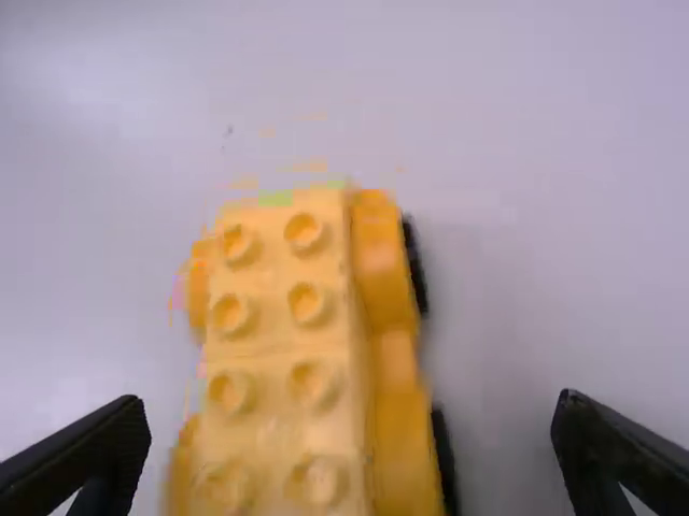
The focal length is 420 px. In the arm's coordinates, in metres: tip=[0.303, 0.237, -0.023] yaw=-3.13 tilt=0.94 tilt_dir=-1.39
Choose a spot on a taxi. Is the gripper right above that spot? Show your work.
Taxi: pixel (285, 356)
Going straight down, the gripper lands at: (348, 417)
Gap right in the image ~ -0.007 m
Gap up in the image ~ 0.009 m
Image right, in the arm's axes = (cos(yaw), sin(yaw)) = (cos(-3.13), sin(-3.13)) = (-1.000, -0.012)
Image up, in the arm's axes = (-sin(yaw), cos(yaw)) = (0.012, -1.000)
Move = gap right * image right + gap up * image up = -0.007 * (-1.000, -0.012) + 0.009 * (0.012, -1.000) = (0.007, -0.009) m
Goal = tip + move = (0.303, 0.237) + (0.007, -0.009) = (0.310, 0.228) m
Distance to move = sqrt(0.007**2 + (-0.009)**2) = 0.011 m
Lined up (within 0.02 m)? 0.011 < 0.02, so yes
